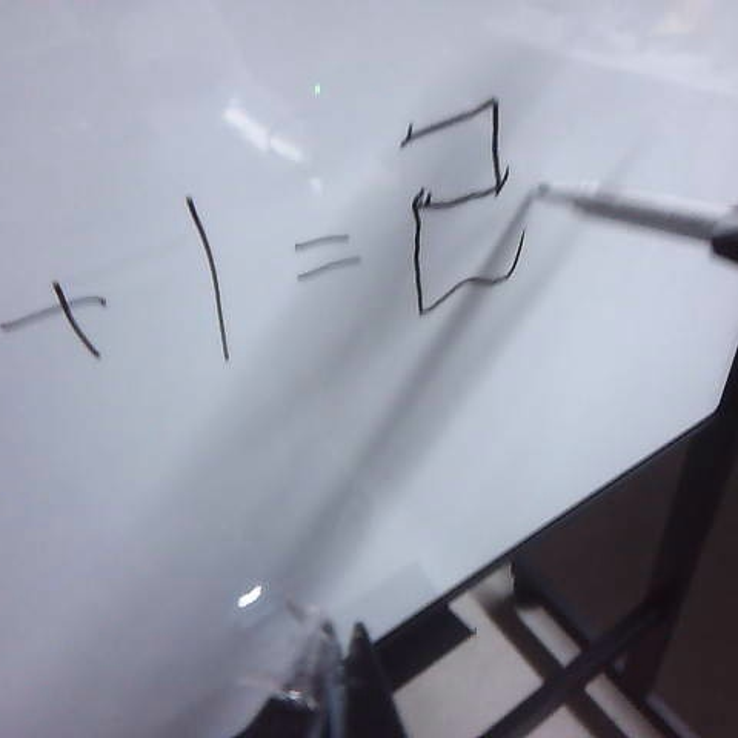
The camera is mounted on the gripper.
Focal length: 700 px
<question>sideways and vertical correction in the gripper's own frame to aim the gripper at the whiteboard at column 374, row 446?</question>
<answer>The gripper should go 11 millimetres left and 140 millimetres down.</answer>
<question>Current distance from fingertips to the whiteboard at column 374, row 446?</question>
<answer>Around 284 millimetres to the whiteboard at column 374, row 446.</answer>
